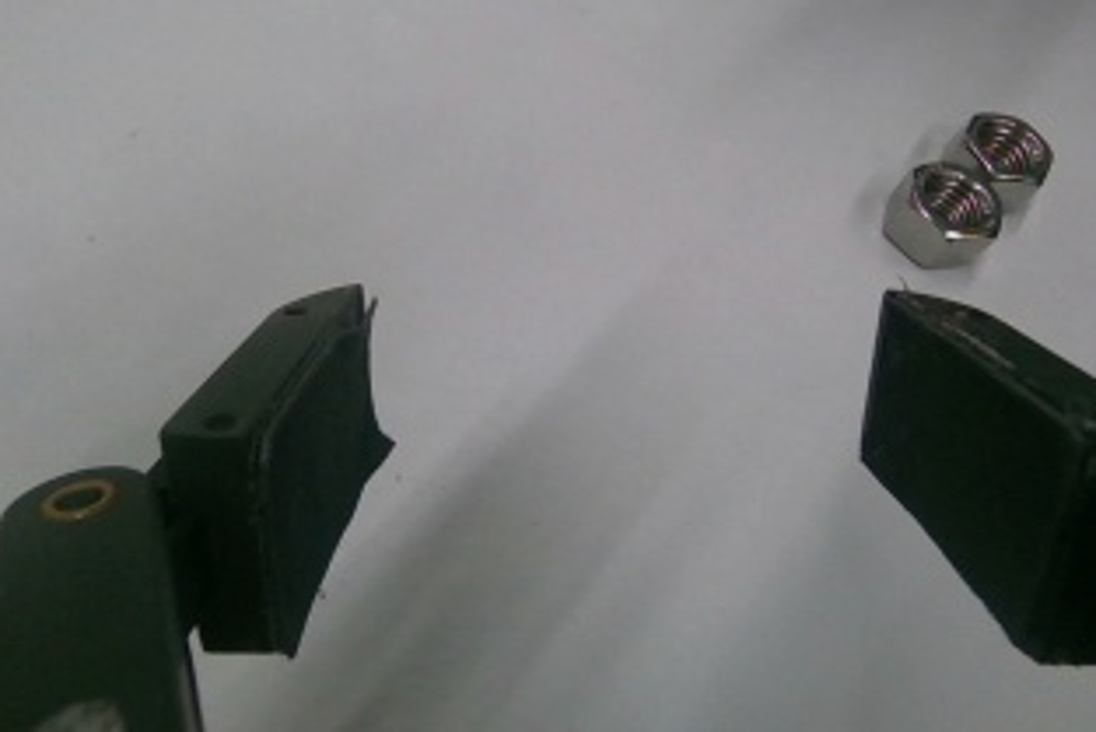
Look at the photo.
- the nut at (943, 218) - width: 0.02m.
- the nut at (943, 218) depth (from camera): 0.16m.
